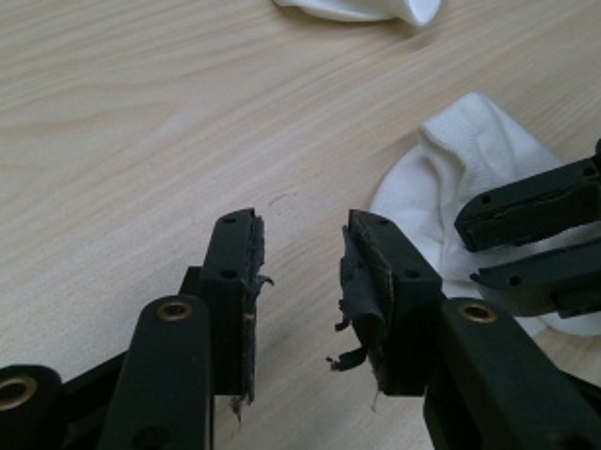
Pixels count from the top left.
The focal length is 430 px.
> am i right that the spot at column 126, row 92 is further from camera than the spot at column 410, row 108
no
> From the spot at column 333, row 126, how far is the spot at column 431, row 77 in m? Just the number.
0.067
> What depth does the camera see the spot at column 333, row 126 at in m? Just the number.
0.184
